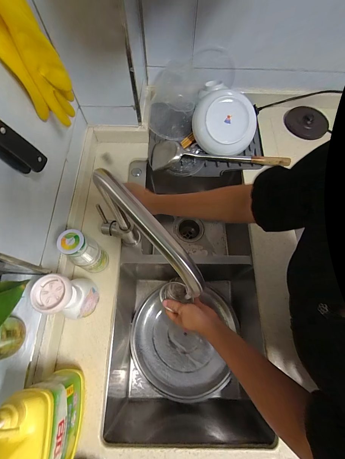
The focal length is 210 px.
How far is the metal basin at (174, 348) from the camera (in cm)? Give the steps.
Endpoints: (179, 282), (180, 403)
Actual size ≈ 36.9 cm
Size in pixels = √((180 − 179)² + (403 − 282)²) = 121 px
Distance from the camera = focal length × actual size / size in pixels = 210 × 36.9 / 121 = 64.0 cm
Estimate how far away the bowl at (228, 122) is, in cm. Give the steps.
Endpoints: (223, 87), (223, 155)
Actual size ≈ 20.7 cm
Size in pixels = 155 − 87 = 68 px
Distance from the camera = focal length × actual size / size in pixels = 210 × 20.7 / 68 = 63.9 cm
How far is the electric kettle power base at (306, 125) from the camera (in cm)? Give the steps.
Endpoints: (283, 123), (329, 123)
Actual size ≈ 15.3 cm
Size in pixels = 329 − 283 = 46 px
Distance from the camera = focal length × actual size / size in pixels = 210 × 15.3 / 46 = 69.8 cm
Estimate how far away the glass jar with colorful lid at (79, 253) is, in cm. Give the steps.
Endpoints: (58, 236), (107, 266)
Actual size ≈ 12.3 cm
Size in pixels = √((107 − 58)² + (266 − 236)²) = 57 px
Distance from the camera = focal length × actual size / size in pixels = 210 × 12.3 / 57 = 45.3 cm
